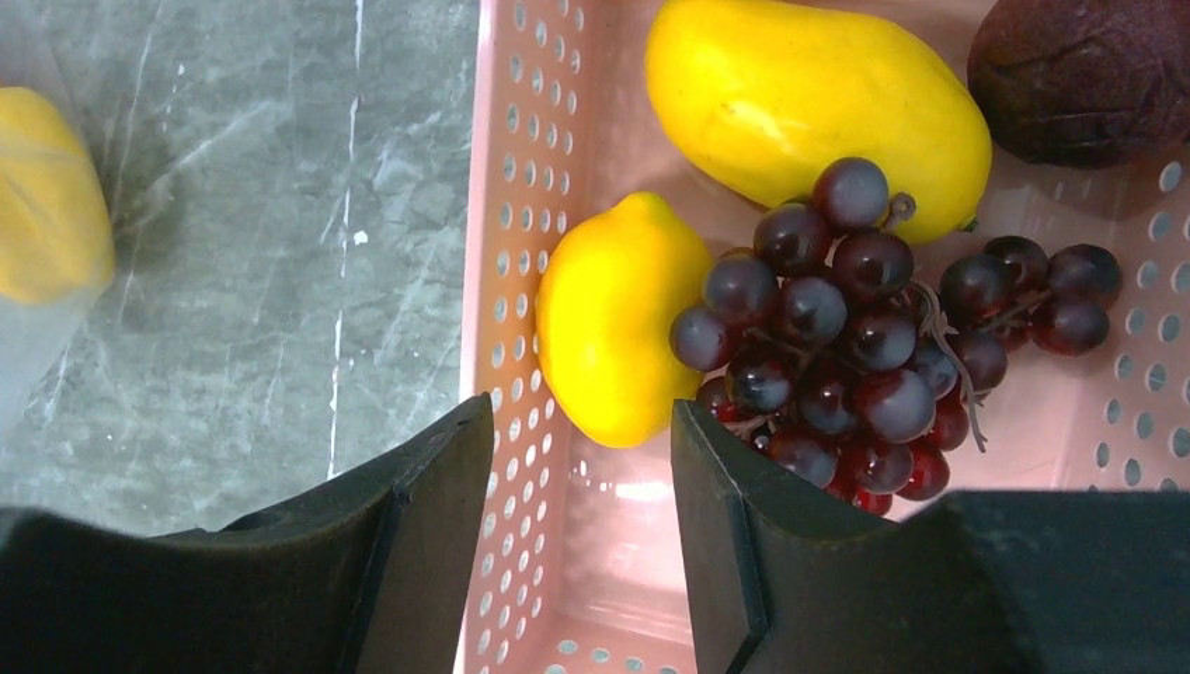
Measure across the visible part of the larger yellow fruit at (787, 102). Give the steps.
Actual span ≈ 10.8 cm
Edges: (646, 67), (991, 154)
Apparent span = √((991 - 646)² + (154 - 67)²) = 356 px
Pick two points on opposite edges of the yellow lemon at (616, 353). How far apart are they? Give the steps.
Actual span ≈ 8.7 cm
Edges: (607, 446), (632, 192)
Apparent span = √((632 - 607)² + (446 - 192)²) = 255 px
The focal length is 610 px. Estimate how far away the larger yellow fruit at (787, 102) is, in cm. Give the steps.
Depth = focal length · actual span / apparent span = 610 · 10.8 / 356 = 18.5 cm
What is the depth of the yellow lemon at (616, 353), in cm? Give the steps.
Depth = focal length · actual span / apparent span = 610 · 8.7 / 255 = 20.8 cm
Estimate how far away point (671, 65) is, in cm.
18.7
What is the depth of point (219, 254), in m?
0.309
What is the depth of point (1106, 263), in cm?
19.3
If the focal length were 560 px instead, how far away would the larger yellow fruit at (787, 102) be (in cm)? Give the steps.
Depth = focal length · actual span / apparent span = 560 · 10.8 / 356 = 17.0 cm
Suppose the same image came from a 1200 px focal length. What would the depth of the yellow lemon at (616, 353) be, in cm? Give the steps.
Depth = focal length · actual span / apparent span = 1200 · 8.7 / 255 = 40.9 cm
